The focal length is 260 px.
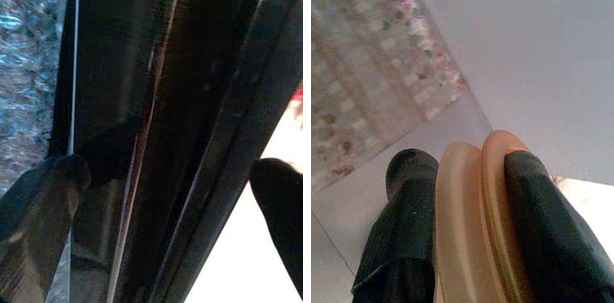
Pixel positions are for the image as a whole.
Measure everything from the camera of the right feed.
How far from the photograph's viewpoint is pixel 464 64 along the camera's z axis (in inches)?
25.30

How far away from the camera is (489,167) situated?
7.9 centimetres

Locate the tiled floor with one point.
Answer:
[341, 208]

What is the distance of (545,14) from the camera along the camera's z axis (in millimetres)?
309

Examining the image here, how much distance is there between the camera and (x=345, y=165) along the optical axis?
0.65 meters

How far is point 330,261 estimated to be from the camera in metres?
0.65

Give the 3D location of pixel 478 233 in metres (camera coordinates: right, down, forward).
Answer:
(0.004, 0.020, 0.062)

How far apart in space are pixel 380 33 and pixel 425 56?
0.13 meters

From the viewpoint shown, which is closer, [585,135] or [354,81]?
[585,135]

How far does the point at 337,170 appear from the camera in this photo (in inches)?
25.25

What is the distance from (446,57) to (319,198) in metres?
0.49

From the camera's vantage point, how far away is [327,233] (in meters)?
0.64

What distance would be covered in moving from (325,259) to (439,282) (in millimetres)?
727

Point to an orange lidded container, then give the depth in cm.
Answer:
(473, 208), 6.7 cm

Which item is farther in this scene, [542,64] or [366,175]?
[366,175]

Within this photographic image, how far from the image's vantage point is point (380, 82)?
2.148 feet

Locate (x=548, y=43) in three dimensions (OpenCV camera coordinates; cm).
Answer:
(10.9, -13.9, 33.2)

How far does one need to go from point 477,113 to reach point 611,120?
1.398 ft

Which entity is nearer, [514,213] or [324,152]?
[514,213]
